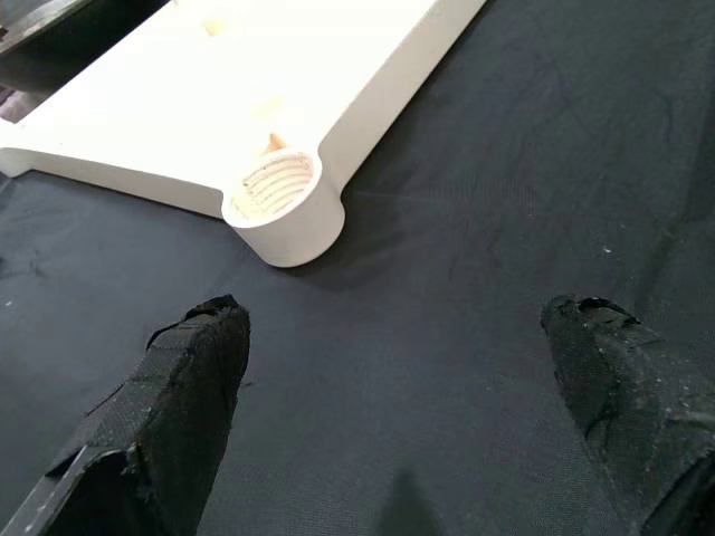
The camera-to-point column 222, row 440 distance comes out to 9 cm.
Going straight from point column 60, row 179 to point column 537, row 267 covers 49 cm.
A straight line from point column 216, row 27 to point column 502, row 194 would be 43 cm long.
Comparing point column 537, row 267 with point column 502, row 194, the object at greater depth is point column 502, row 194.
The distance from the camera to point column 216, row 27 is 50 cm.
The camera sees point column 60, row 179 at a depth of 48 cm.
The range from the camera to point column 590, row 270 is 18 cm.
